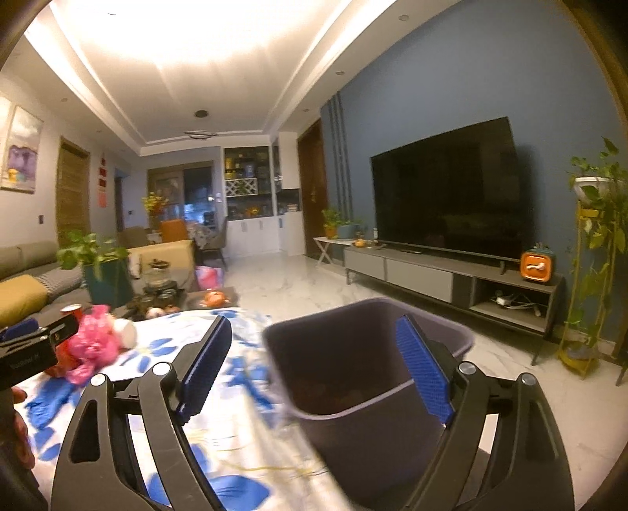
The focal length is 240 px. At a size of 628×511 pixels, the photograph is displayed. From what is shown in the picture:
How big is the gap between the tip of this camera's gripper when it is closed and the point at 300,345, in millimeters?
273

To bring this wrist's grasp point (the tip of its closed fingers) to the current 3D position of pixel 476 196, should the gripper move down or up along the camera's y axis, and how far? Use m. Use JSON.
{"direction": "up", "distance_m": 0.421}

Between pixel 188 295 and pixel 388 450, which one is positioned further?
pixel 188 295

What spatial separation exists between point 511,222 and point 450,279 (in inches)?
20.16

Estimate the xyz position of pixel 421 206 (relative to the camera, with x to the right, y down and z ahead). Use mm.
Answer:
(833, -398, 1711)

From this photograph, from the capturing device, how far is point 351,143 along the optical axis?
8.916 ft

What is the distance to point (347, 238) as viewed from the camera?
8.857 ft

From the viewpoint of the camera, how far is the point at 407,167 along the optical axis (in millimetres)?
1758

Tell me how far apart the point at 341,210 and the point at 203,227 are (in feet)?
6.90

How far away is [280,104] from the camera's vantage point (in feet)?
11.12

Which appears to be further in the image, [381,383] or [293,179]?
[293,179]

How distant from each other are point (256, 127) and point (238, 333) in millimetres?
4920

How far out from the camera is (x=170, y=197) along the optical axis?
442.8 cm

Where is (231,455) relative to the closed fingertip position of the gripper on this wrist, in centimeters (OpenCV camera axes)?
(-6.8, 12.5, 1.3)

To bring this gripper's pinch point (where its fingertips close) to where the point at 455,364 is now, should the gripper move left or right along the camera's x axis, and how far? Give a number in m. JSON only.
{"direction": "right", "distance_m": 0.051}

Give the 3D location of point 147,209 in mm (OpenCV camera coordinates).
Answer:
(-2608, -773, 3142)

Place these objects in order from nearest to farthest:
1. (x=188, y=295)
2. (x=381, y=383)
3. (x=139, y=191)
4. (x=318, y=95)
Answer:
(x=381, y=383) < (x=188, y=295) < (x=318, y=95) < (x=139, y=191)

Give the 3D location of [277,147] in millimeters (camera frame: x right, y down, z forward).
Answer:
(-704, -2203, 4481)

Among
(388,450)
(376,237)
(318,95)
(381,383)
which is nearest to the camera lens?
(388,450)

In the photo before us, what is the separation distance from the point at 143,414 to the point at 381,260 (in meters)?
1.95

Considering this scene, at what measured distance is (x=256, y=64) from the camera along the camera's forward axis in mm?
2190

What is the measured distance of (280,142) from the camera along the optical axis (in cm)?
436.7

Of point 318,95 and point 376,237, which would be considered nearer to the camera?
point 376,237

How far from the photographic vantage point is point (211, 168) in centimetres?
461.2

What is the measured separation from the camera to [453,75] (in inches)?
46.73

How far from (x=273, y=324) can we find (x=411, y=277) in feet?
4.70

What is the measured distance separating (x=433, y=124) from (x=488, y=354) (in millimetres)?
1678
